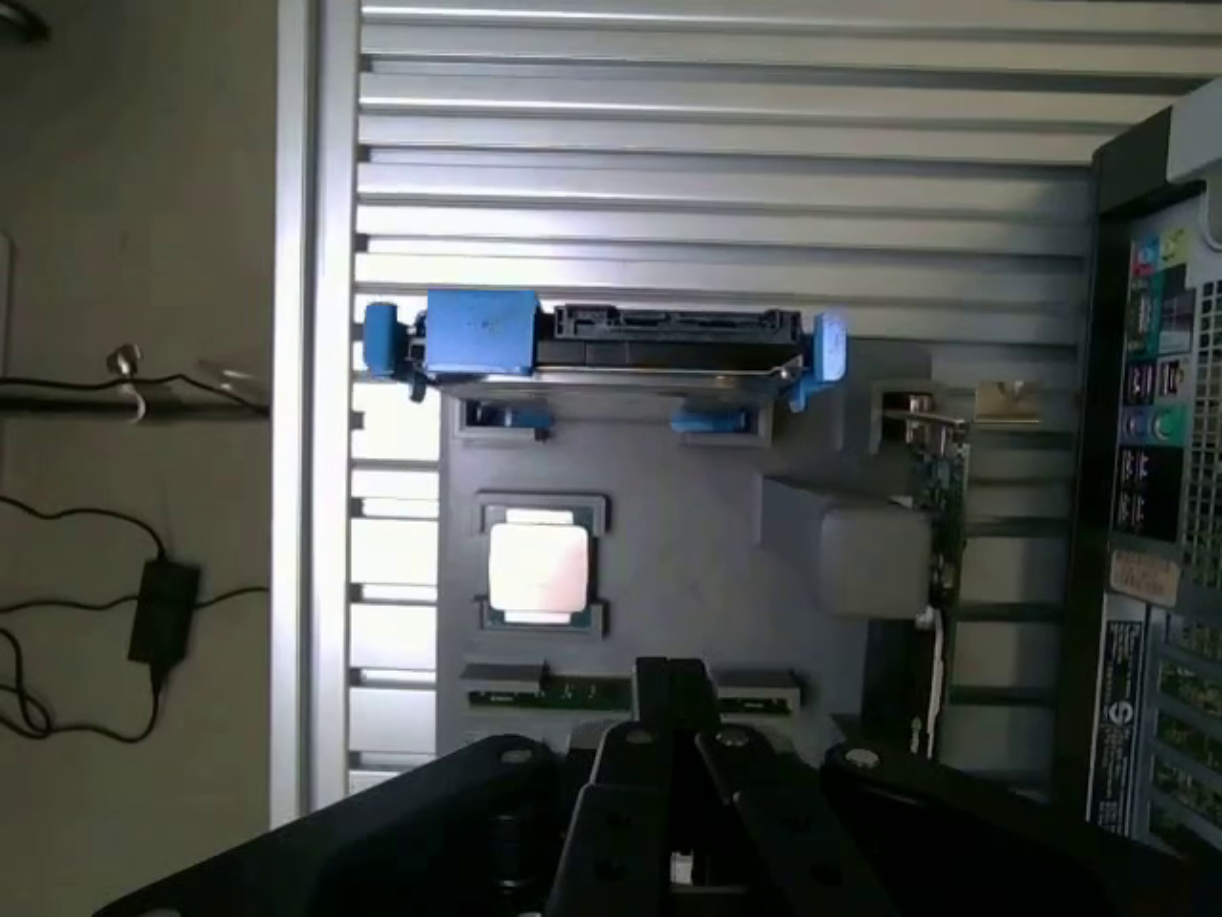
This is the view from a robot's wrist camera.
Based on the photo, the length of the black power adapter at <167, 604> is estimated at 0.206 meters.
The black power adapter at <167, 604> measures 0.084 meters across.
